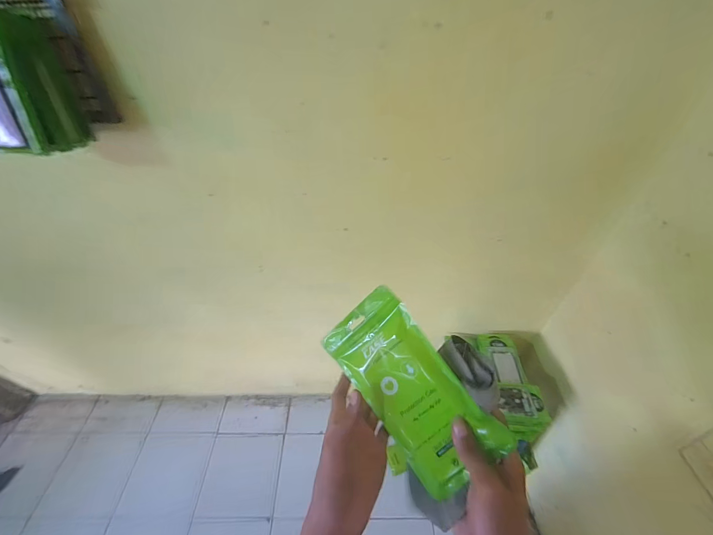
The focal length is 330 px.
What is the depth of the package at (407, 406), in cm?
35.8
